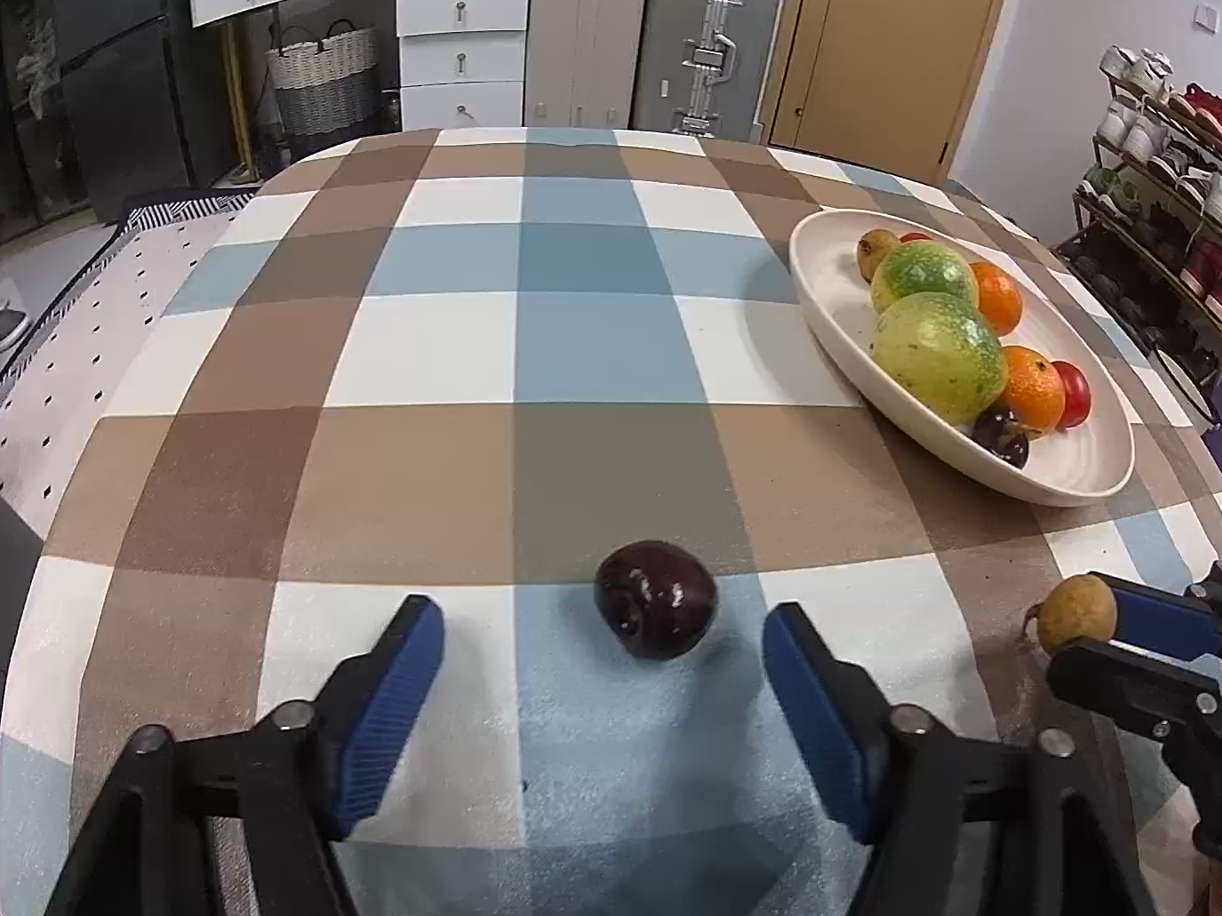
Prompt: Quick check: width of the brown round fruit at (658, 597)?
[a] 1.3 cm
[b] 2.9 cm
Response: [b]

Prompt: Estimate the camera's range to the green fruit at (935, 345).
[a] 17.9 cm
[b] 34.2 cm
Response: [a]

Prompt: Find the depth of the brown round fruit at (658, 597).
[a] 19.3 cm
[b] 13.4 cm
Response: [b]

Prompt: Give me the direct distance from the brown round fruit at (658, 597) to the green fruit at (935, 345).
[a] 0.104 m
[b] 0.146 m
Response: [b]

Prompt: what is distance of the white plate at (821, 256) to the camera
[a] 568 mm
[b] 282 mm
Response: [b]

